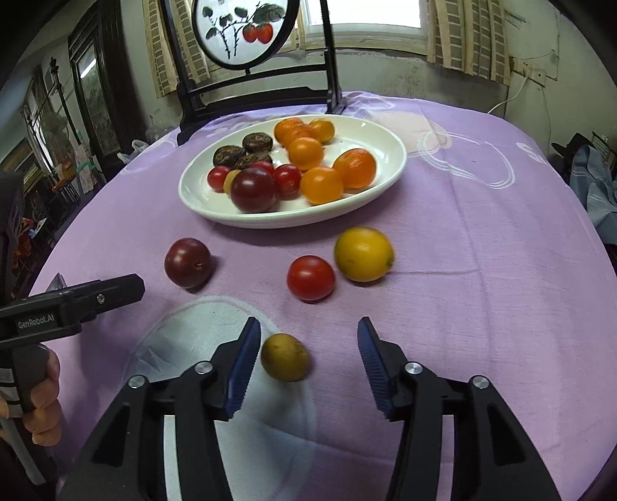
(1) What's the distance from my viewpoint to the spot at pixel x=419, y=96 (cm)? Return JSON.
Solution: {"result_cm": 75.2}
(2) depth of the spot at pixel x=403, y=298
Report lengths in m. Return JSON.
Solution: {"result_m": 0.153}
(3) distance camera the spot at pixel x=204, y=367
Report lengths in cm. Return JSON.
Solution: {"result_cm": 7.4}
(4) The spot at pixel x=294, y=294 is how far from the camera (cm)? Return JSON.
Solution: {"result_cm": 15.6}
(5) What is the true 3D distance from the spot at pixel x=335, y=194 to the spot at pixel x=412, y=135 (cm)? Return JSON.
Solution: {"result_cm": 20.6}
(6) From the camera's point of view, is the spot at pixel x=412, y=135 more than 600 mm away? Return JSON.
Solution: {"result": false}
